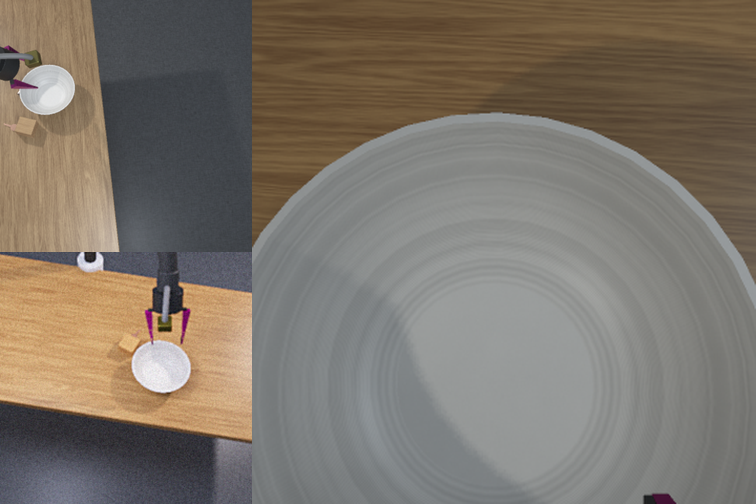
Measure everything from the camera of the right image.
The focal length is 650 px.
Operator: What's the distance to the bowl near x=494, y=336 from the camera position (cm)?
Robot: The depth is 24.7 cm.
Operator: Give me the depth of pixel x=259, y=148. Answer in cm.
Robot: That's 27.1 cm.
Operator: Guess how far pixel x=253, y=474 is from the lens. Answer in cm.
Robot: About 20.5 cm from the camera.
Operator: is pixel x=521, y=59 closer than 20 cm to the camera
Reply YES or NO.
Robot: NO
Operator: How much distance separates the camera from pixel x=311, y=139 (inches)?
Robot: Roughly 10.6 in.
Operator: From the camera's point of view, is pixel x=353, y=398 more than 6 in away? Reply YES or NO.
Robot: YES
